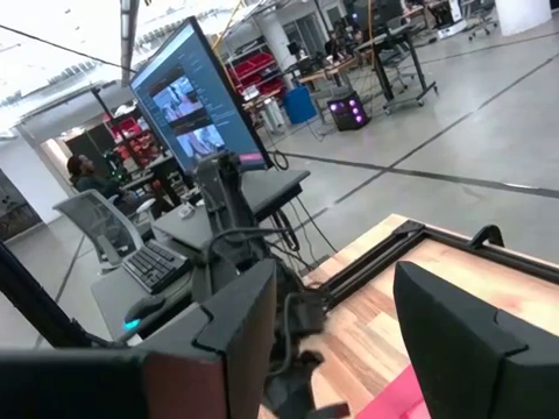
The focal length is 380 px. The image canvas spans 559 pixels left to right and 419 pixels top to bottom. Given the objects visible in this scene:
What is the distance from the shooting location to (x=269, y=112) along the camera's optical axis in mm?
6722

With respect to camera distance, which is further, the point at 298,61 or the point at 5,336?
the point at 298,61

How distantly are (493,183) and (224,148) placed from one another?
2.347 m

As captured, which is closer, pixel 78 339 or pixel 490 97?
pixel 78 339

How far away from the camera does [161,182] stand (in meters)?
3.526

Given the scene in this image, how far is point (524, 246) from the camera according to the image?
2.054m

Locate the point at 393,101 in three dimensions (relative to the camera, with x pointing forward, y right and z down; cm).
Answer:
(553.8, 168.5, -159.3)

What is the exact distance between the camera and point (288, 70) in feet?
19.649

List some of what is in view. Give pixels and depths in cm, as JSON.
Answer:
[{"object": "seated person", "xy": [85, 175], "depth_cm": 362.0}, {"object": "monitor", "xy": [196, 99], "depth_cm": 113.8}]

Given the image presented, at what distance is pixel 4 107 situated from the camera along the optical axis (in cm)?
512.5

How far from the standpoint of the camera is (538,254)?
6.421 ft

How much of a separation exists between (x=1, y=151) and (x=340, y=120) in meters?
4.689

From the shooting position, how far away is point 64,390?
1.48 inches

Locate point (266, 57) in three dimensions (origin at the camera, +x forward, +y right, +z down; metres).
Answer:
(6.137, -0.204, -2.441)

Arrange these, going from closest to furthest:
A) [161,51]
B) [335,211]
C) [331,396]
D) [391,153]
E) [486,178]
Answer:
[331,396] → [161,51] → [486,178] → [335,211] → [391,153]

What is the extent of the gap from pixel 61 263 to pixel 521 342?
217.07 inches

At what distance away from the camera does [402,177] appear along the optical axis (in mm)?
3529

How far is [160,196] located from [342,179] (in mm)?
1905
